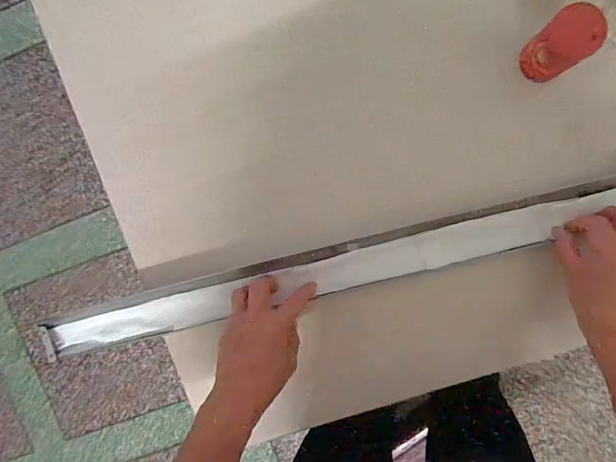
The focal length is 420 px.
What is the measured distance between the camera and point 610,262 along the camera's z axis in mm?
382

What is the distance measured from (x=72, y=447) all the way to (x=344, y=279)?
1345 millimetres

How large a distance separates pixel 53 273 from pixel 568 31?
4.780 feet

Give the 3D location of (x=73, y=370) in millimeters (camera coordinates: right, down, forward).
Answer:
(-713, 429, 1367)

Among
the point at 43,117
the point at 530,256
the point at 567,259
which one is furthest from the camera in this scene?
the point at 43,117

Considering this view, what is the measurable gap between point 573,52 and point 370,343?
0.364 m

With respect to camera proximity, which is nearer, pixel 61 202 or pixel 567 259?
pixel 567 259

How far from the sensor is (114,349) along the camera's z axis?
4.416ft

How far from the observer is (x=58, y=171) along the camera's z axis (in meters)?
1.322

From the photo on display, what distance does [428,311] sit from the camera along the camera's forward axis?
0.491 meters

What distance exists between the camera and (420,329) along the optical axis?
19.28 inches

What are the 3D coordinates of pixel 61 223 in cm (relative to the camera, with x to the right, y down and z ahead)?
(-74.4, -2.2, 136.2)

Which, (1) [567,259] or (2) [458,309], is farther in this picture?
(2) [458,309]

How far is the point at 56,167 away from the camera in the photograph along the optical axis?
4.332 ft

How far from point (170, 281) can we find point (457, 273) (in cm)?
35.9

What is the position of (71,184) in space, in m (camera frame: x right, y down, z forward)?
(-0.714, -0.142, 1.363)

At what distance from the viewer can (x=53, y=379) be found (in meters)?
1.395

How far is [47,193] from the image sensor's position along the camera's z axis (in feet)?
4.410

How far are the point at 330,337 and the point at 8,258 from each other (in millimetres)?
1230

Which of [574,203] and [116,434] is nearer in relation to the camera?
[574,203]

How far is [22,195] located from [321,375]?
1.211 m

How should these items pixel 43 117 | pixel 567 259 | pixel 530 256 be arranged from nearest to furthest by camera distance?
pixel 567 259
pixel 530 256
pixel 43 117

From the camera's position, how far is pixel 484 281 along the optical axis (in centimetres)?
48.1
